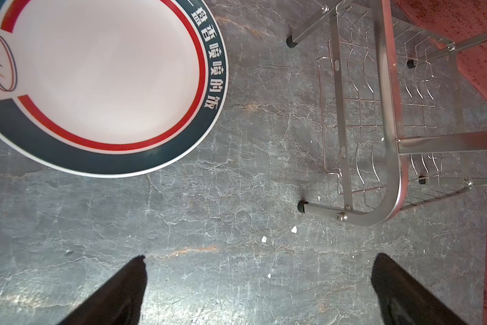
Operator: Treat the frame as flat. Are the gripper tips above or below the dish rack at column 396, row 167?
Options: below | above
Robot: below
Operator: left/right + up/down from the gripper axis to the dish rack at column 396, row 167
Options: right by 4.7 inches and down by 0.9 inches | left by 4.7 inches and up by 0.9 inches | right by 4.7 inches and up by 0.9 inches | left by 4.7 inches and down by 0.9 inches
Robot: right by 4.7 inches and down by 0.9 inches
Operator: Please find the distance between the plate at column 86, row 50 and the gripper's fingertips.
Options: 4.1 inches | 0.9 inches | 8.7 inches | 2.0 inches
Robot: 8.7 inches
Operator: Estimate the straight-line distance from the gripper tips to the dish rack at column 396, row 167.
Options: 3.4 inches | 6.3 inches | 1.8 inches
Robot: 6.3 inches
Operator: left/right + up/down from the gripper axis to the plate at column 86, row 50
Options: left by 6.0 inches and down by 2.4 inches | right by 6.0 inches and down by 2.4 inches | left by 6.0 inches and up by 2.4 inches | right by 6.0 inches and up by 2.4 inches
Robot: left by 6.0 inches and up by 2.4 inches
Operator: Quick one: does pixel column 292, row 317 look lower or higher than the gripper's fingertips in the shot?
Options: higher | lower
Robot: lower
